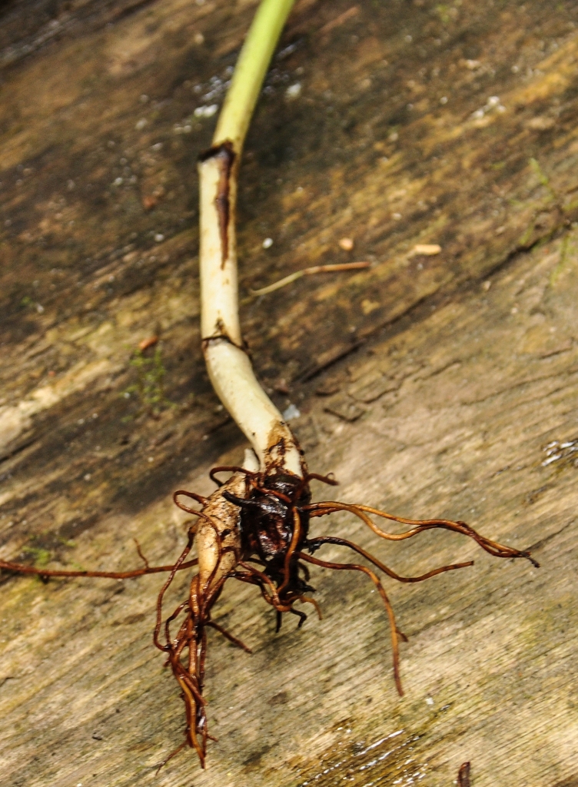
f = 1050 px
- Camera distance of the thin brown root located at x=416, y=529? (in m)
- 0.200 m
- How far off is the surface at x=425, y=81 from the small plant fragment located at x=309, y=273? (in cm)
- 5.8 cm
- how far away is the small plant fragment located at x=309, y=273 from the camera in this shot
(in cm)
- 24.2 cm
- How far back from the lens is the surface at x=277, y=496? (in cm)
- 20.2 cm
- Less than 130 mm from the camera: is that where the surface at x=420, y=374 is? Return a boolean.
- False
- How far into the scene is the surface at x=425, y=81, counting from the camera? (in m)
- 0.257 m
